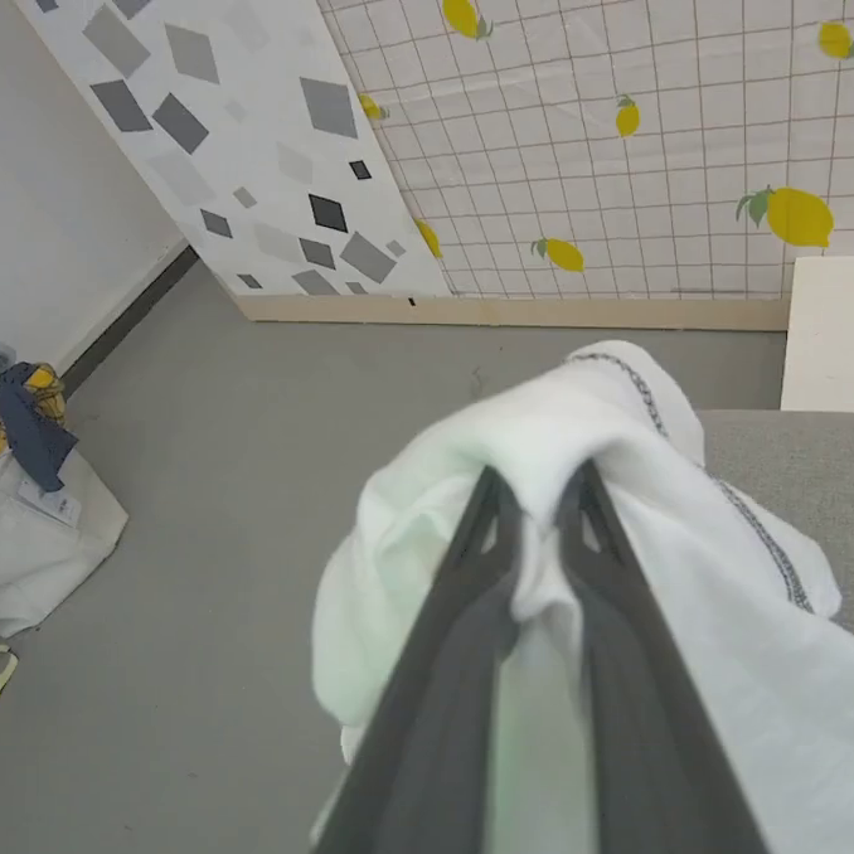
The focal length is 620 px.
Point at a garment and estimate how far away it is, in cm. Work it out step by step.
Location: (42, 442)
Endpoints: (4, 373), (58, 470)
Apparent span = √((58 - 4)² + (470 - 373)²) = 111 px
Real span ≈ 16.3 cm
Distance from the camera = focal length × real span / apparent span = 620 × 16.3 / 111 = 91.0 cm
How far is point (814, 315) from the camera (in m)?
0.77
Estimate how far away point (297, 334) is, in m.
1.31
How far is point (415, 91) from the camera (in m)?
0.82
